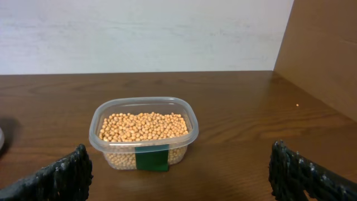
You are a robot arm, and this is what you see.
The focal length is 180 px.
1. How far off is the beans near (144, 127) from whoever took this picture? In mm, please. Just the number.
278
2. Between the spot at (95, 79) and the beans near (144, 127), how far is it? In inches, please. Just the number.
13.8
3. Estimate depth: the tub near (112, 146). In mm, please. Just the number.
233
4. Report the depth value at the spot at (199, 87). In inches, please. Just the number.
20.9
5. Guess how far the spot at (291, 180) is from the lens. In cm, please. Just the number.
8.1
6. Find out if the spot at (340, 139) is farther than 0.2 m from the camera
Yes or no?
yes
